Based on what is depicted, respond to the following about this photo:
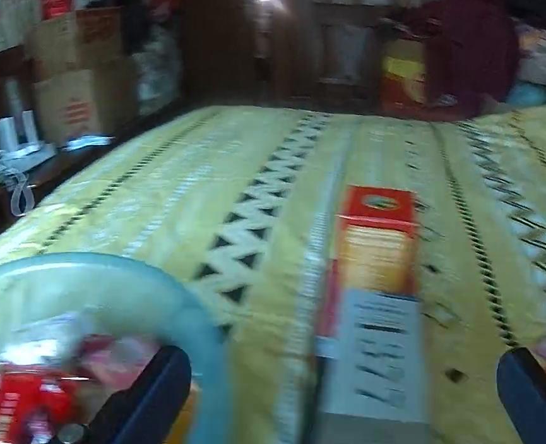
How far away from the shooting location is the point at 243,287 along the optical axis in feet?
1.680

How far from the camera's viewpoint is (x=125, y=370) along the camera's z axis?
275 millimetres

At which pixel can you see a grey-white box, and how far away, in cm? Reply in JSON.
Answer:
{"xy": [376, 417], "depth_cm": 19.2}

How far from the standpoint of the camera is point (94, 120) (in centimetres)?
151.3

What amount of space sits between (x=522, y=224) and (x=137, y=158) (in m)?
0.901

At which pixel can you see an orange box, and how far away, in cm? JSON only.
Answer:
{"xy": [379, 246], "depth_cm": 36.9}

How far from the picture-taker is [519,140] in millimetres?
1070

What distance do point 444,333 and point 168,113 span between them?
2022mm

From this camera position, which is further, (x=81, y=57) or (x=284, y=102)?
(x=284, y=102)

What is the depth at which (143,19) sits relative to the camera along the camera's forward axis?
6.256 feet

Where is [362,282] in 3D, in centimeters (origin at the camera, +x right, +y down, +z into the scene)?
(9.3, 6.4, 39.6)

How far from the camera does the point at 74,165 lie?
4.673 ft

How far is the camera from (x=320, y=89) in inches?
81.10

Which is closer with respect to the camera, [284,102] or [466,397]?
[466,397]

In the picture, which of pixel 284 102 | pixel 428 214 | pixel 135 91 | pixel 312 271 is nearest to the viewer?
pixel 312 271

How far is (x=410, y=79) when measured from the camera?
160.7cm

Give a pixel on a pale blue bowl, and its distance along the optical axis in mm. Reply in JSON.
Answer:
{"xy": [212, 347], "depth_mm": 259}

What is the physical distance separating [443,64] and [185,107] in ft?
4.928

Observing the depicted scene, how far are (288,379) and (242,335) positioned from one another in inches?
3.34

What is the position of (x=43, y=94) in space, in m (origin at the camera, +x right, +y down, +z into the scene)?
(-1.056, -0.580, 1.465)
